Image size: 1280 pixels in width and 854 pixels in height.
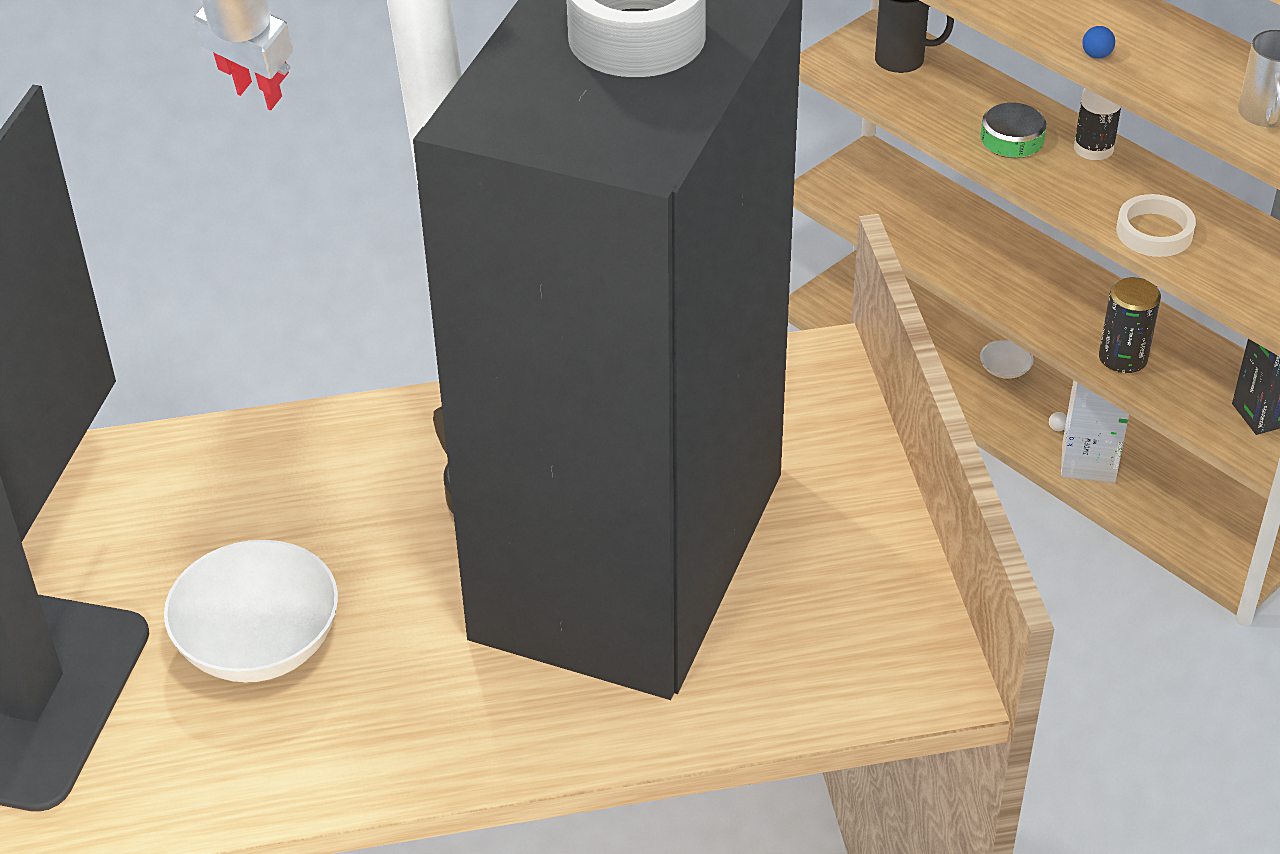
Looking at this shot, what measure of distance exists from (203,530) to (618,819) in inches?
34.51

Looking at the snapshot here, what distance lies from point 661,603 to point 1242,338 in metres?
1.806

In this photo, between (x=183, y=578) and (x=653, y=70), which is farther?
(x=183, y=578)

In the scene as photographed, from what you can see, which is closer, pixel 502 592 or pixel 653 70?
pixel 653 70

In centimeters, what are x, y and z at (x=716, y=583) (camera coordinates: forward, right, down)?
(194.2, 6.8, 13.9)

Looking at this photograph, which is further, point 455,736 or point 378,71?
point 378,71

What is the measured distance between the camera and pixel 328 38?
3.953 m

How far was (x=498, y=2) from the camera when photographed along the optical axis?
13.213ft

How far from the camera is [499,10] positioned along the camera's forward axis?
4.009m

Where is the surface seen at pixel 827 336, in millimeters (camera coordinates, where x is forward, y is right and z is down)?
(2232, 192, -93)

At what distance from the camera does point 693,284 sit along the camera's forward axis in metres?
1.615

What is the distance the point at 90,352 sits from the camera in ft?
6.351

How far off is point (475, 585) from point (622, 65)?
513 millimetres

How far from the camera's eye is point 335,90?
12.595 ft

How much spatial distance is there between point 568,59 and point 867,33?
1566 millimetres

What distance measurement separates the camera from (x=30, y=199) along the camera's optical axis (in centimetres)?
177.8

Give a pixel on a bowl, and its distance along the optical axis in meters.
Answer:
(251, 610), 1.974 meters

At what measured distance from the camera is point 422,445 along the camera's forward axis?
212.8 cm
